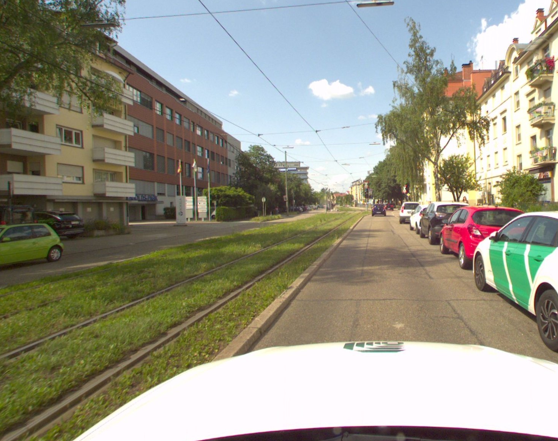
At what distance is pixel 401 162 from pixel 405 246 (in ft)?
87.1

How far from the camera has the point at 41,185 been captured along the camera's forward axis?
2914 cm

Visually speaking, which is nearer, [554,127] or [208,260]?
[208,260]

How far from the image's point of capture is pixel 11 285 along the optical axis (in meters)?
9.68

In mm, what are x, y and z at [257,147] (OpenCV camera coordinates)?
(-3415, -14230, 74625)

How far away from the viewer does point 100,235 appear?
1058 inches

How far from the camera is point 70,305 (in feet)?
21.7

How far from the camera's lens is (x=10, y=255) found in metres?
14.2

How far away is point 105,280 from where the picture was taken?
30.4 feet

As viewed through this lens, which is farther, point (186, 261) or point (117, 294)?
point (186, 261)

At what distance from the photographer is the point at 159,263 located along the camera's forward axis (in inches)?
465

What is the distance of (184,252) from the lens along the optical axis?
14.4 metres

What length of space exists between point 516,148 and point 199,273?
33323mm

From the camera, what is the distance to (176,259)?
12234 millimetres

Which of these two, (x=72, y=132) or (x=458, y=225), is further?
(x=72, y=132)

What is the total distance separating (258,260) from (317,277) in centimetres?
308

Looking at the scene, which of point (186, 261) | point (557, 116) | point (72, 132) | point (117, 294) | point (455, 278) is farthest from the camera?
point (72, 132)

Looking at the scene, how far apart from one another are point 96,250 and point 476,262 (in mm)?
18260

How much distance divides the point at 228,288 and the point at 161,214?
58959 mm

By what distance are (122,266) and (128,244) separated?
1264 cm

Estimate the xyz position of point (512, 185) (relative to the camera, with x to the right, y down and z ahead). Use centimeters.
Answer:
(1416, -203, 1972)

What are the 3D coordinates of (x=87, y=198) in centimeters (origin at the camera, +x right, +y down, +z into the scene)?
(-1468, -188, 3444)

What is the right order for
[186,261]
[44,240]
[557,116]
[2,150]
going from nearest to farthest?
[186,261], [44,240], [557,116], [2,150]
